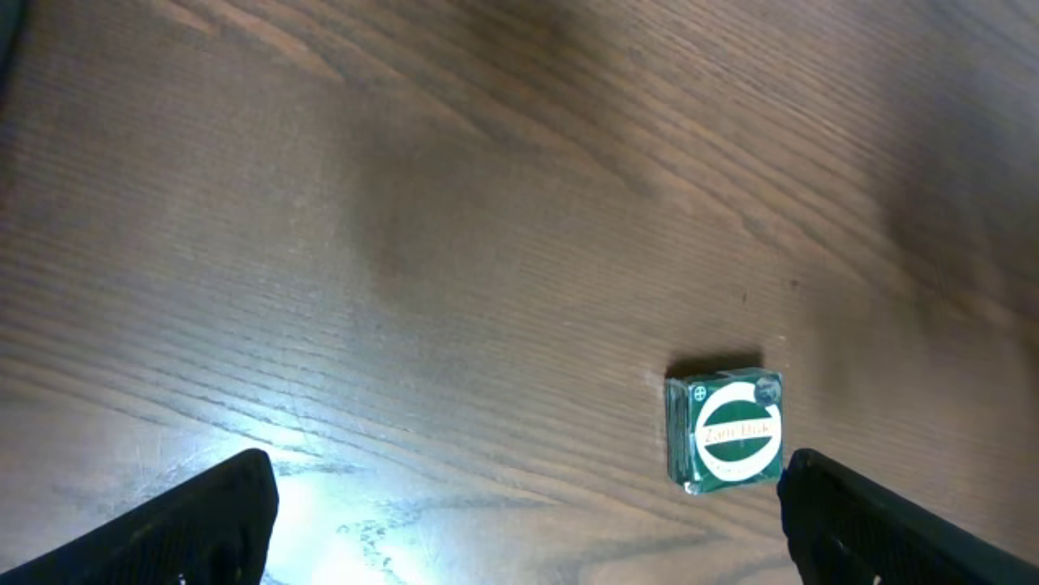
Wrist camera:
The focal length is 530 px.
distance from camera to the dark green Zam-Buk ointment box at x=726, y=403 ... 29.0 cm.
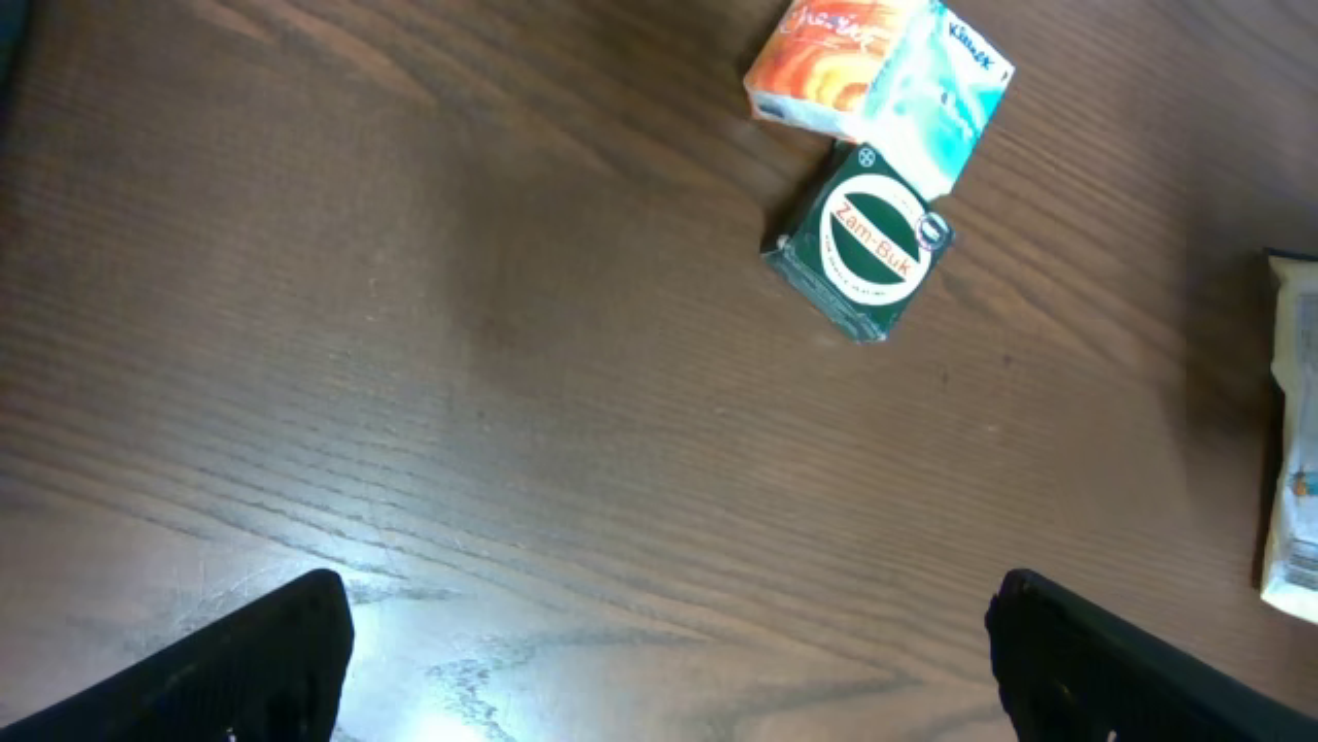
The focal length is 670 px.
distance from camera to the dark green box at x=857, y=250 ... 28.5 cm.
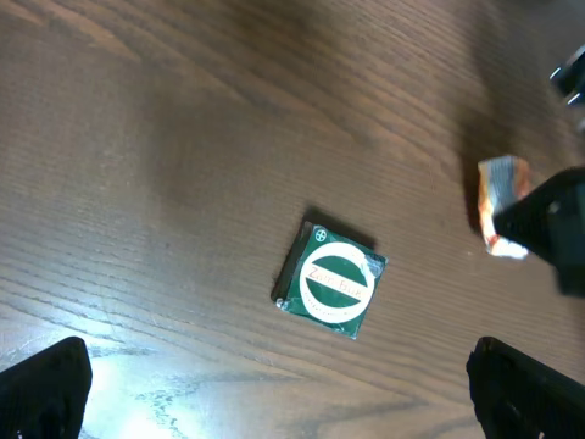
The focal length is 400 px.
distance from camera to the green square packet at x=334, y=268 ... 27.0 cm.
